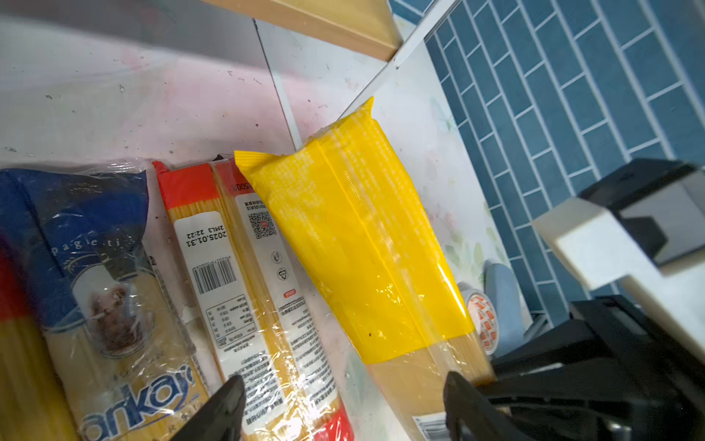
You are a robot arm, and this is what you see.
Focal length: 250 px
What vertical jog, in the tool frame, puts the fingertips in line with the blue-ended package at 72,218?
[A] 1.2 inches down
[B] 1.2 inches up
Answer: B
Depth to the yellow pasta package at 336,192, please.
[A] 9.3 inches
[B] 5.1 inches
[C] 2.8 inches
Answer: B
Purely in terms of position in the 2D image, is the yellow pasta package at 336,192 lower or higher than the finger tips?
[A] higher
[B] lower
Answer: A
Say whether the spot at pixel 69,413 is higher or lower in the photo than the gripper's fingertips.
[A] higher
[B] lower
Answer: B
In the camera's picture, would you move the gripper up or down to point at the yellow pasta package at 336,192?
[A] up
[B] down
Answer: A
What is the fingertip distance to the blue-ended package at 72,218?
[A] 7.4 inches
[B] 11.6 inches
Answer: A
